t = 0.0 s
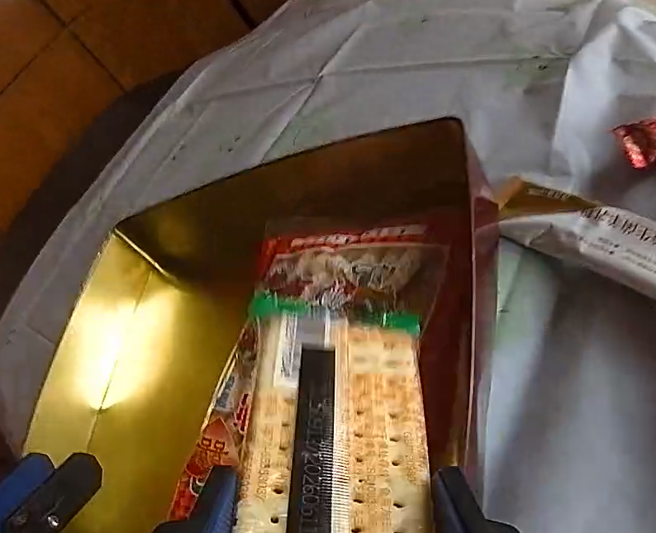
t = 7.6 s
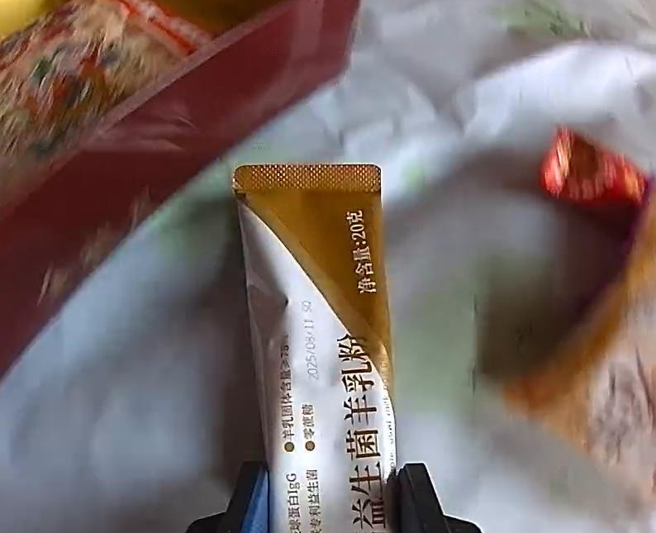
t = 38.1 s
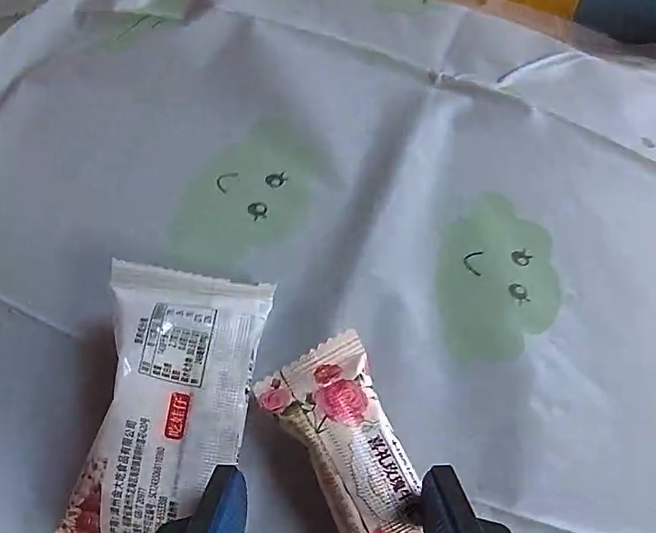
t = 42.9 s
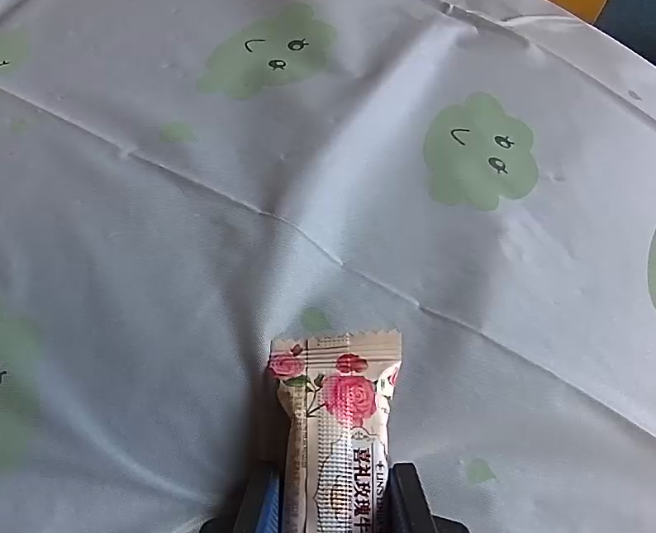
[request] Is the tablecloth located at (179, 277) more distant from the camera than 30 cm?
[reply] no
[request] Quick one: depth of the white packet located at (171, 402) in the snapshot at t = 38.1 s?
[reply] 12.7 cm.
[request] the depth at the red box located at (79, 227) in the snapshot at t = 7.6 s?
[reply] Depth: 11.8 cm.
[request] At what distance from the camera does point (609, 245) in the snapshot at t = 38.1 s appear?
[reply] Looks like 17.3 cm.
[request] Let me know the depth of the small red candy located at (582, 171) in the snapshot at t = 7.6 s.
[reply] Roughly 16.5 cm from the viewpoint.
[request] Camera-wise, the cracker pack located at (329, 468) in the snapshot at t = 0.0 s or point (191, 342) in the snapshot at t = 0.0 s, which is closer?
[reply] Closer: the cracker pack located at (329, 468) in the snapshot at t = 0.0 s
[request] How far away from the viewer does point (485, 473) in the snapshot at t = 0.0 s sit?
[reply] The camera is 18.9 cm from point (485, 473) in the snapshot at t = 0.0 s.
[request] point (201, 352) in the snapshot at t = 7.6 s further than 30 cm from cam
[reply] no
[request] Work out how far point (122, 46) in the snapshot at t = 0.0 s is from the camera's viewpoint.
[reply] The camera is 94.1 cm from point (122, 46) in the snapshot at t = 0.0 s.
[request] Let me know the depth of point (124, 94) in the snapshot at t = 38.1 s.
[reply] That's 20.8 cm.
